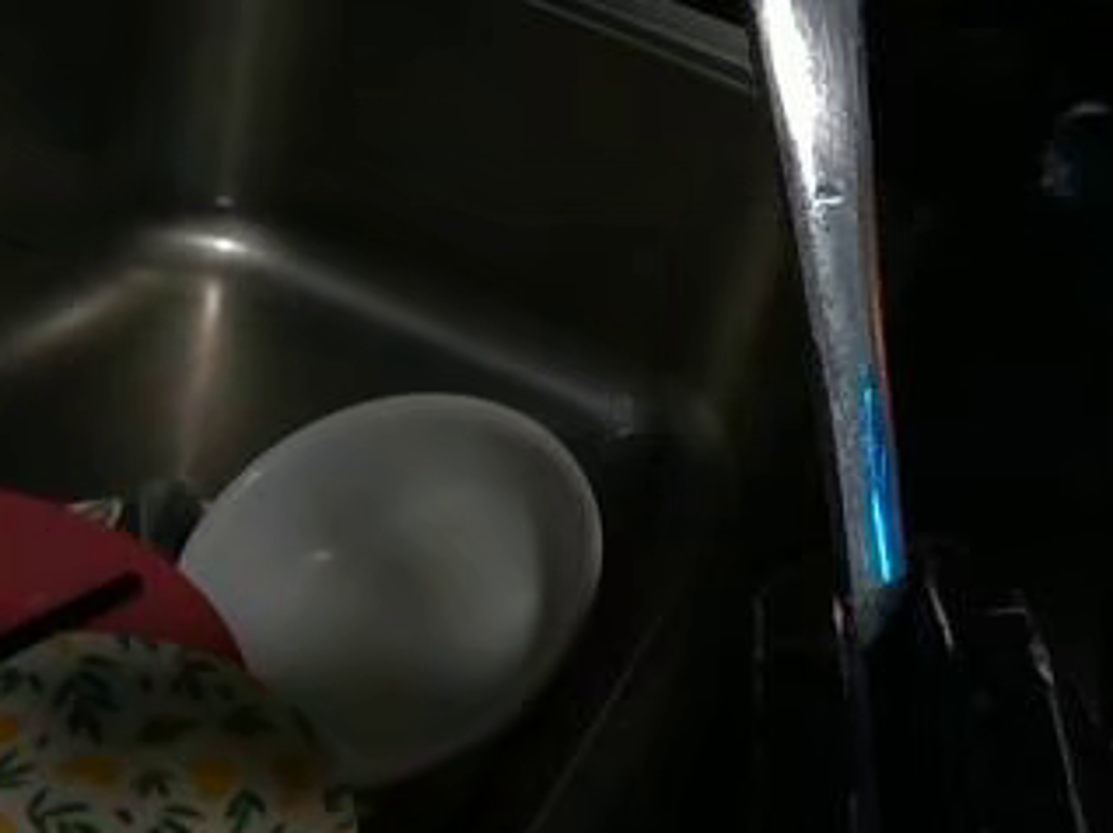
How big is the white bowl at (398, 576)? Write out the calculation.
Actual size ≈ 13.3 cm
Edge pixels: (275, 685), (554, 440)
Size in the image = sqrt((554 - 275)^2 + (685 - 440)^2) = 371 px
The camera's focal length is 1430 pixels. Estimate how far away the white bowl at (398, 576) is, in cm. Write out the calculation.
Depth = focal length * actual size / size in the image = 1430 * 13.3 / 371 = 51.3 cm
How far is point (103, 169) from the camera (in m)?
0.626
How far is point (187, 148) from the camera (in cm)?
64.9
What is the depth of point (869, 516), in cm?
9.9
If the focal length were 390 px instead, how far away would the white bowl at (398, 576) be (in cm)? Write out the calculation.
Depth = focal length * actual size / size in the image = 390 * 13.3 / 371 = 14.0 cm
